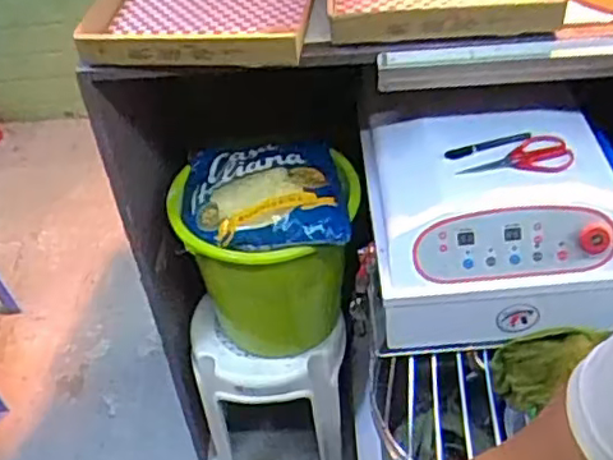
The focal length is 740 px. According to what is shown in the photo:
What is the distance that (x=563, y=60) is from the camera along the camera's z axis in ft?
3.368

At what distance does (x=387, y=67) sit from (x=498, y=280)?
33.1 cm

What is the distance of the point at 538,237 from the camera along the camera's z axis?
1.013 meters

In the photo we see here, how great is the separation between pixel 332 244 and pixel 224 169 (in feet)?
0.804

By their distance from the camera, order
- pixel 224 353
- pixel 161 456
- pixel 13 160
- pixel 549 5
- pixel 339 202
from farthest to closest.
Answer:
1. pixel 13 160
2. pixel 161 456
3. pixel 224 353
4. pixel 339 202
5. pixel 549 5

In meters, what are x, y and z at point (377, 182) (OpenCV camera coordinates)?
(0.110, -0.074, 1.150)

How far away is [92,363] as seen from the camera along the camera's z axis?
201.1 cm

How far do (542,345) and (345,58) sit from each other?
0.489 m

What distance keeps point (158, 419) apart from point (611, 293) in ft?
4.006

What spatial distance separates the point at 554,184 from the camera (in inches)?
41.29

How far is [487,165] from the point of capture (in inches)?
42.67

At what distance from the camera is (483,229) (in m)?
1.019

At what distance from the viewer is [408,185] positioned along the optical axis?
107.4cm

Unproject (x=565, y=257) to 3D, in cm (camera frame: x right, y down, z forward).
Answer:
(35.4, 3.8, 102.3)

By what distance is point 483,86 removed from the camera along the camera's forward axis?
1.047 meters

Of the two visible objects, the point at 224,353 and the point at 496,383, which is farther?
the point at 224,353

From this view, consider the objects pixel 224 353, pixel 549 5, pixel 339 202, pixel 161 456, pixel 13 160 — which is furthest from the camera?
pixel 13 160

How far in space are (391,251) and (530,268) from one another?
192 millimetres

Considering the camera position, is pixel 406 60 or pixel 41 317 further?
pixel 41 317

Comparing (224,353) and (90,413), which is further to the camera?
(90,413)

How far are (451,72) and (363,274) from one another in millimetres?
339

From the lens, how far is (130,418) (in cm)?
187.6

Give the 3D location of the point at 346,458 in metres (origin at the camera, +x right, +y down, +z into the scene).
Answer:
(0.092, 0.523, 1.700)
